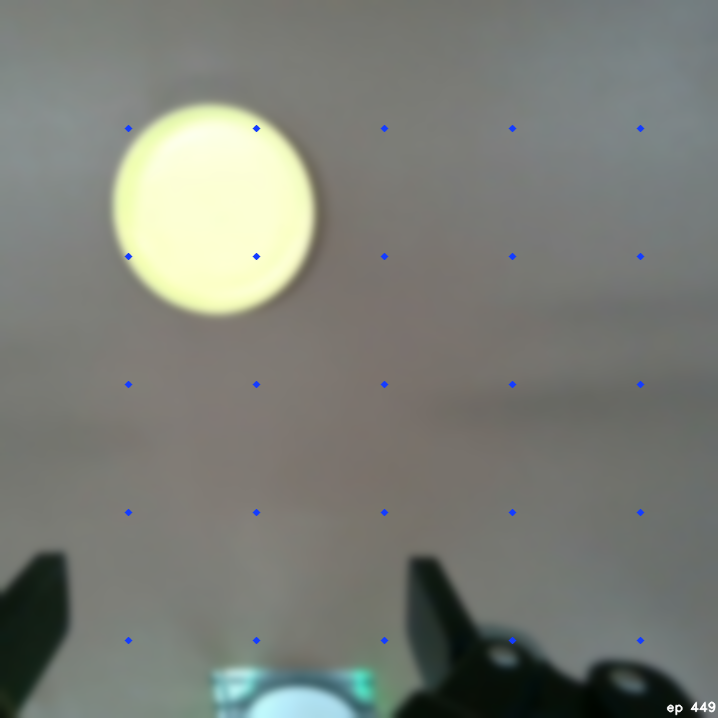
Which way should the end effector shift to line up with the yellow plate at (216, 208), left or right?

left

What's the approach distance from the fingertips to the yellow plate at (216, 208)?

around 398 mm

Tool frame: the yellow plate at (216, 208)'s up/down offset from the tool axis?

157 mm up

